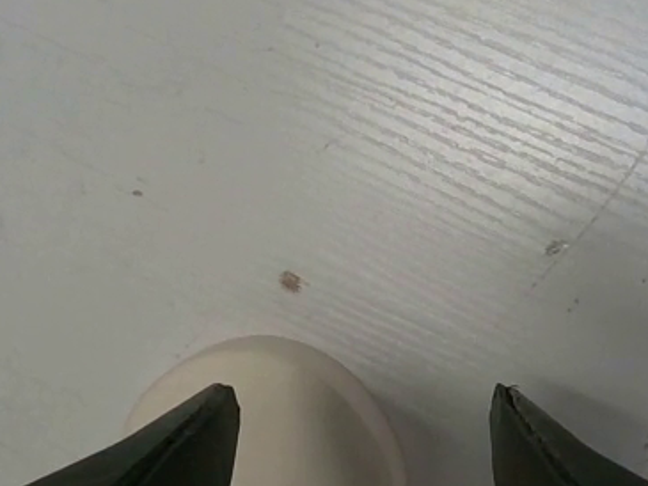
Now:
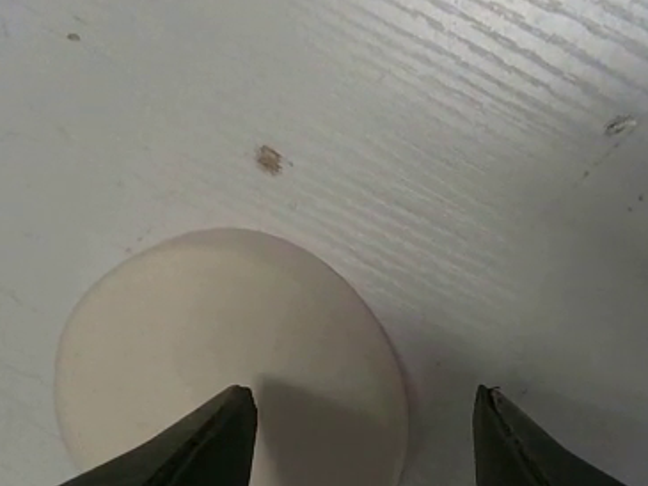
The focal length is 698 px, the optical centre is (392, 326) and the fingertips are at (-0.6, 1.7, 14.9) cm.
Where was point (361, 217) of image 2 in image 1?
[363, 323]
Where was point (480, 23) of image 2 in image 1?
[447, 177]
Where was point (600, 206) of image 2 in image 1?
[547, 308]
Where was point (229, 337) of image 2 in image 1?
[259, 423]
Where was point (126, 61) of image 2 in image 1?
[179, 210]
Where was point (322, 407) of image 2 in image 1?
[334, 477]
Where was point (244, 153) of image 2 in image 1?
[270, 277]
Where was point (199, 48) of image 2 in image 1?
[236, 199]
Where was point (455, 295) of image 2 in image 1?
[440, 382]
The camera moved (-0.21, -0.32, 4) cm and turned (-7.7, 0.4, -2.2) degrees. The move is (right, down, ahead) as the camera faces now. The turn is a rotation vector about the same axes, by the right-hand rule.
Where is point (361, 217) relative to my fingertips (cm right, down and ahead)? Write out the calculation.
In image 1: (363, 323)
Lens distortion: small, but the parallax is too slight for a reliable depth
Estimated depth ~ 15.1 cm
Right of the camera = (x - centre x) * depth / focal length = (361 - 392) * 15.1 / 698 = -0.7 cm
Down from the camera = (y - centre y) * depth / focal length = (217 - 326) * 15.1 / 698 = -2.4 cm
Offset = (right, down, depth) - fingertips = (-0.7, -2.4, 15.1) - (-0.6, 1.7, 14.9) = (-0.1, -4.1, 0.2) cm
Between the fingers? no
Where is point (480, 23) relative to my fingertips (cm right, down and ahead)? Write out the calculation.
In image 1: (447, 177)
Lens distortion: small
With the camera's turn undone = (447, 177) rotated by (7.7, -0.4, 2.2) degrees = (452, 78)
Parallax in y = 78 - 23 = 55 px
Pixels from centre = 78 - 326 = -248 px
Depth = (focal length * move down - pixels from centre * move ahead) / parallax = (698 * (-0.32) - (-248) * 4) / 55 = (-223.36 - (-992)) / 55 = 768.64 / 55 = 14.0 cm
Right of the camera = (x - centre x) * depth / focal length = (480 - 392) * 14.0 / 698 = 1.8 cm
Down from the camera = (y - centre y) * depth / focal length = (23 - 326) * 14.0 / 698 = -6.1 cm
Offset = (right, down, depth) - fingertips = (1.8, -6.1, 14.0) - (-0.6, 1.7, 14.9) = (2.4, -7.8, -0.9) cm
Between the fingers? no
